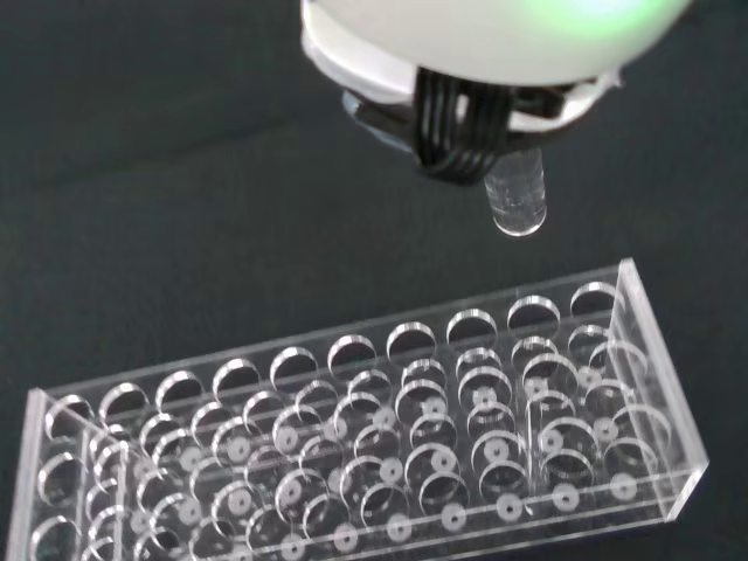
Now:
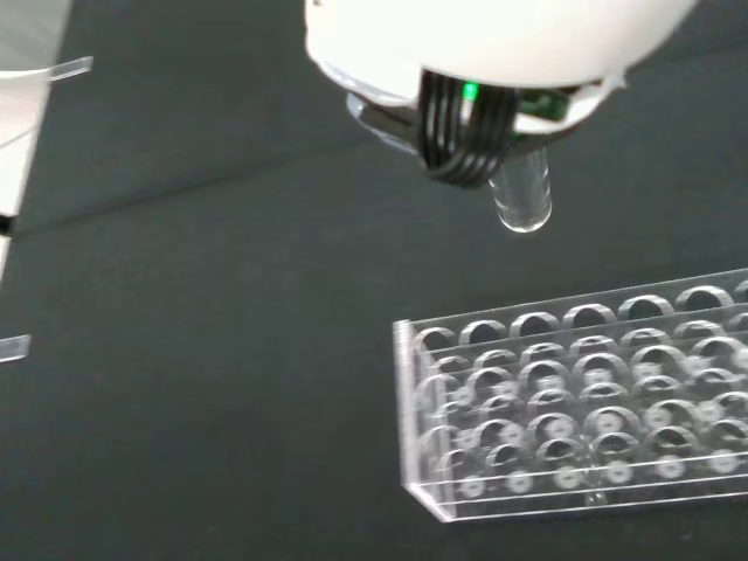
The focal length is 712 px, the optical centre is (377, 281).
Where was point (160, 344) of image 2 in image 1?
out of view
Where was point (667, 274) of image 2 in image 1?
[376, 314]
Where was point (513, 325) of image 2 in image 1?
[216, 377]
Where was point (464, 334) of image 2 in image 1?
[163, 391]
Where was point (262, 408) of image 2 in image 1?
out of view
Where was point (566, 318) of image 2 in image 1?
[271, 367]
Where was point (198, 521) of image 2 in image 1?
out of view
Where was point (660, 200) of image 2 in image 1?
[377, 236]
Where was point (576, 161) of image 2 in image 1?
[301, 196]
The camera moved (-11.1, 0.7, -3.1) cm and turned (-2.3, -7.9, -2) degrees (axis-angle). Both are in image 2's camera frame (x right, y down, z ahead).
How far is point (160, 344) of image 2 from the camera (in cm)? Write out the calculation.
In image 1: out of view, so can't triangulate
Depth by eye ≈ 48.0 cm
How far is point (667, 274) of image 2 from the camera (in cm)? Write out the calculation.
In image 1: (376, 314)
Lens distortion: small
Without the rotation = (376, 314) rotated by (2.3, 7.9, 2) degrees = (474, 287)
Parallax in x = 474 - 667 = -193 px
Pixels from centre = 474 - 377 = 97 px
Depth = (focal length * move right - pixels from centre * move ahead) / parallax = (712 * (-11.1) - 97 * (-3.1)) / (-193) = (-7903.2 - (-300.7)) / (-193) = -7602.5 / (-193) = 39.4 cm
